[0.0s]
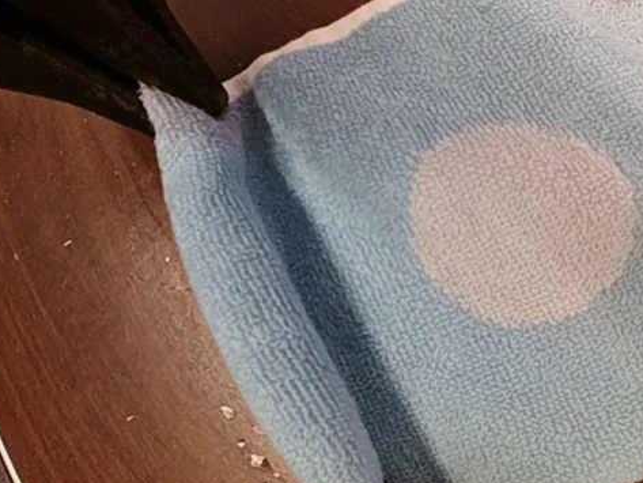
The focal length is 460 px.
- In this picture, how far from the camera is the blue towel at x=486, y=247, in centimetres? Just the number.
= 8.7
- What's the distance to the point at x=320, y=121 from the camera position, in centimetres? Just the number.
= 10.4
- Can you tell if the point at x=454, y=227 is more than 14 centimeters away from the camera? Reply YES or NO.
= NO
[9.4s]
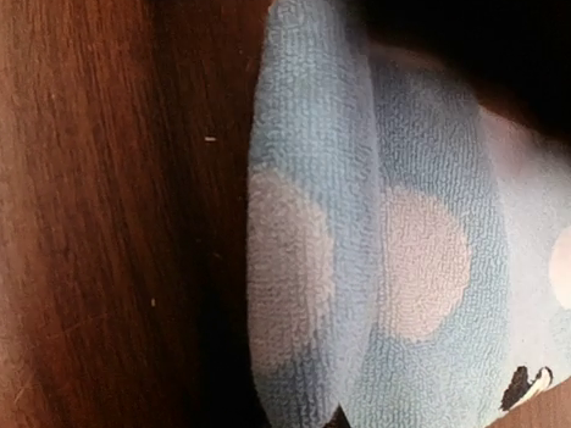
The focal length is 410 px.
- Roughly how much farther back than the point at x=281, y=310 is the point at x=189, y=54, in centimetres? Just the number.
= 2.3
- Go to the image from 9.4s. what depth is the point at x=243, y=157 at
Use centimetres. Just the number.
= 10.6
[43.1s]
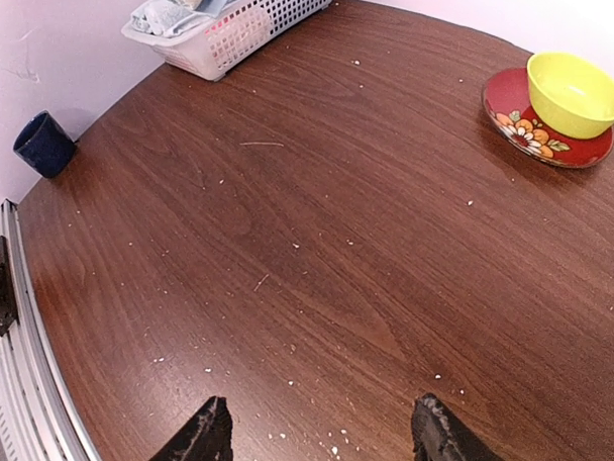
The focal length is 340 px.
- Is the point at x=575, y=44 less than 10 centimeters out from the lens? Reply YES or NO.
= NO
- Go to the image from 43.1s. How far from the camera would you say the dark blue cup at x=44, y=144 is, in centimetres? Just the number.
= 43.1
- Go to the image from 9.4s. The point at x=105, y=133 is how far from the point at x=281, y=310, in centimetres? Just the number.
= 5.5
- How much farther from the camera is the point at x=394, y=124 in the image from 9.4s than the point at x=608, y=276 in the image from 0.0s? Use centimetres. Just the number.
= 4.1
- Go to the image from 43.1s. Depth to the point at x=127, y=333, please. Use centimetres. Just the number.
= 29.6
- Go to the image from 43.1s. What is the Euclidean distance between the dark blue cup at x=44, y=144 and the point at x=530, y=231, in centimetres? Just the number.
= 65.8
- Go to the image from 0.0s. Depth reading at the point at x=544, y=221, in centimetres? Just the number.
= 8.4
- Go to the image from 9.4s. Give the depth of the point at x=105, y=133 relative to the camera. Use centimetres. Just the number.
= 8.7
